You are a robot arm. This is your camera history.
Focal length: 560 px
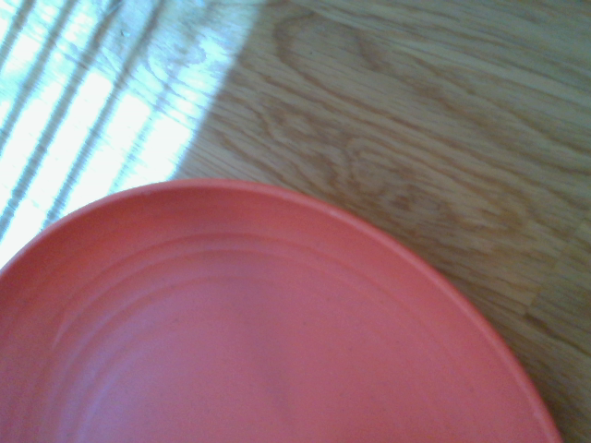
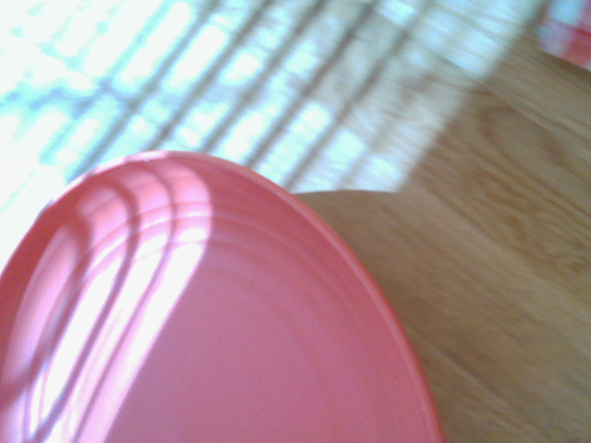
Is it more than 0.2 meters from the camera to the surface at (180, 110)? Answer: yes
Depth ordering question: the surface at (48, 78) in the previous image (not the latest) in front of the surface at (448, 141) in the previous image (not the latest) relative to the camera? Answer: no
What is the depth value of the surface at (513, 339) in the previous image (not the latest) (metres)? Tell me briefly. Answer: About 0.163 meters from the camera.
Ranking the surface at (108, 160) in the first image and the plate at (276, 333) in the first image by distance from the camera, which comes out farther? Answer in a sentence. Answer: I'd go with the surface at (108, 160) in the first image.
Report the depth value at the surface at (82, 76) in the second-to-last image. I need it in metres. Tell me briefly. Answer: Maybe 0.221 meters.
